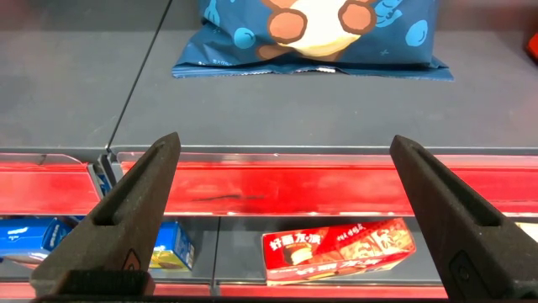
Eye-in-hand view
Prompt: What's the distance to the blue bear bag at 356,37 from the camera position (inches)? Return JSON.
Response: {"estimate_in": 7.0}

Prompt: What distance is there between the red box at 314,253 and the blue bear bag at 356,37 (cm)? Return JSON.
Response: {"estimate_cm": 34.4}

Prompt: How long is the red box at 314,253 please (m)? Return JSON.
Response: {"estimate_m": 0.240}

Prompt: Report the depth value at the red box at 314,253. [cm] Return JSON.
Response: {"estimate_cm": 42.9}

